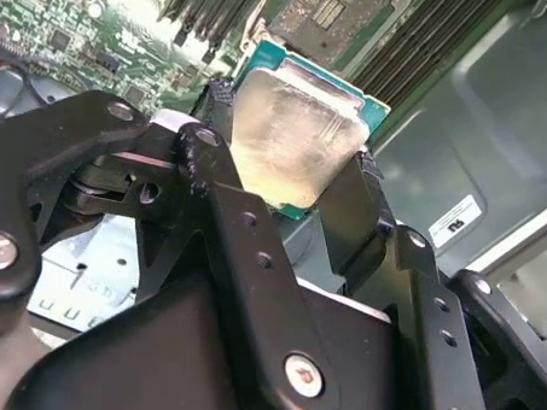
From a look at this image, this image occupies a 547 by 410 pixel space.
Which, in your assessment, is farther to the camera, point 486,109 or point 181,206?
point 486,109

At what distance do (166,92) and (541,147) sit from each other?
22.8 cm

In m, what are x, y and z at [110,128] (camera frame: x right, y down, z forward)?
(-0.033, -0.015, 0.094)

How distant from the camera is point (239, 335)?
6.7 centimetres

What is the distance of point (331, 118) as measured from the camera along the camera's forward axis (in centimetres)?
14.0

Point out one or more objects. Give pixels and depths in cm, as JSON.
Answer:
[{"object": "cpu", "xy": [295, 142], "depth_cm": 14.5}]

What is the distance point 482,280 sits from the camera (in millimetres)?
117

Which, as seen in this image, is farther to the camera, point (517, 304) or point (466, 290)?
point (517, 304)

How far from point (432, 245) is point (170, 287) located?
211 millimetres

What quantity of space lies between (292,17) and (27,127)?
0.238 metres

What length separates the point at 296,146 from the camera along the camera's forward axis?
0.146 meters

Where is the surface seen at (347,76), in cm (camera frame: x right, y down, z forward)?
(4.9, -8.6, 31.8)

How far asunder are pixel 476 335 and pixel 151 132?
0.284ft

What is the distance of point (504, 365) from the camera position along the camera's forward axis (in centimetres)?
10.1

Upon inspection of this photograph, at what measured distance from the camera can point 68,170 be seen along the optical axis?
0.278 feet

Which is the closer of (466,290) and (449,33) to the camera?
(466,290)

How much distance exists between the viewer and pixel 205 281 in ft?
0.258

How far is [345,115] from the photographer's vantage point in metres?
0.140
